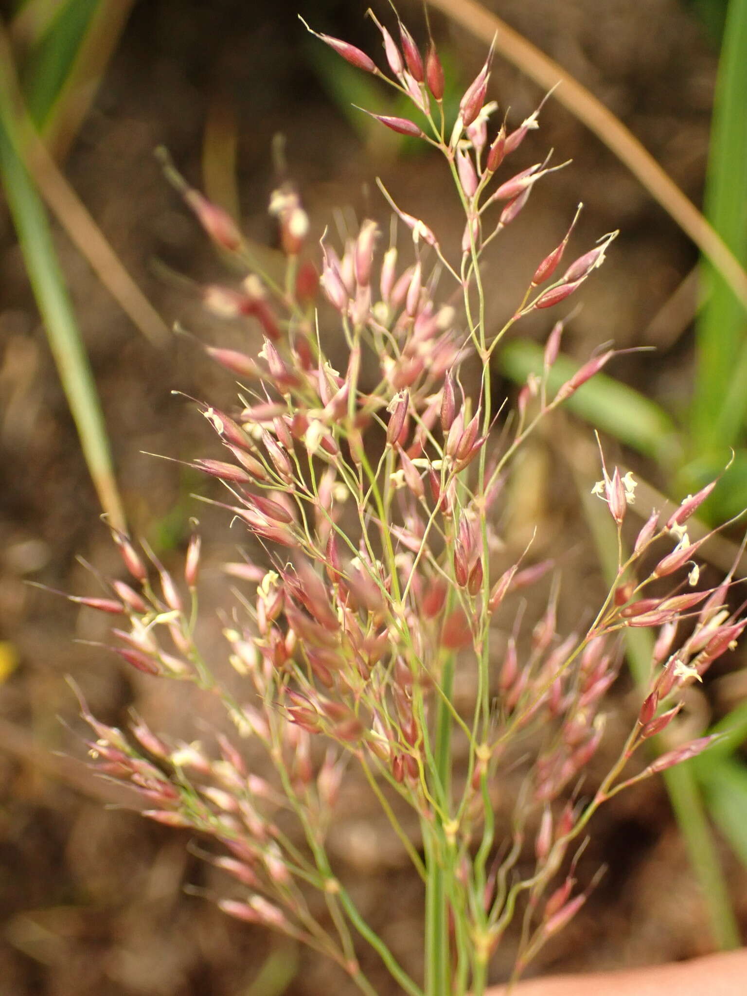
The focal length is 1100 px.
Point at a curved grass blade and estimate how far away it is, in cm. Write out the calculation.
Pixel: (599, 401)
Edge pixels: (504, 347), (679, 447)
Apparent size = √((679 − 504)² + (447 − 347)²) = 202 px
True size ≈ 2.0 cm
Depth = focal length × true size ÷ apparent size = 1100 × 2.0 ÷ 202 = 10.9 cm
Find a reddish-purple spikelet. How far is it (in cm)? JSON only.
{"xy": [681, 754], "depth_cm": 6.0}
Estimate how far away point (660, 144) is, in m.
0.115
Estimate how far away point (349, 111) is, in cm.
12.2
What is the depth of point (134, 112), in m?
0.123
